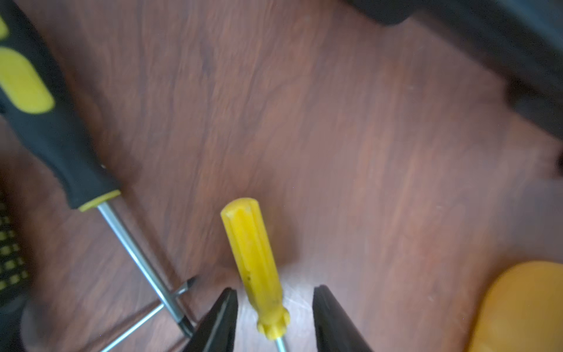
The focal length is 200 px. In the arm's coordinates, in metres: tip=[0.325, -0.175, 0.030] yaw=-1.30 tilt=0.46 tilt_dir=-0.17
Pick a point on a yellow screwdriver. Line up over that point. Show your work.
Yellow screwdriver: pixel (256, 262)
Going straight down, the gripper lands at: (276, 290)
Error right in the image ≈ -0.010 m
Error up in the image ≈ 0.015 m
Image right, in the arm's axes = (cos(yaw), sin(yaw)) = (cos(-1.30), sin(-1.30)) = (0.267, -0.964)
Image up, in the arm's axes = (-sin(yaw), cos(yaw)) = (0.964, 0.267)
Move = error right × image right + error up × image up = -0.010 × (0.267, -0.964) + 0.015 × (0.964, 0.267) = (0.012, 0.014) m
Goal = tip + move = (0.325, -0.175) + (0.012, 0.014) = (0.337, -0.161) m
Length of the move = √(0.012² + 0.014²) = 0.018 m
Already lined up (within 0.02 m)? 0.018 < 0.02, so yes
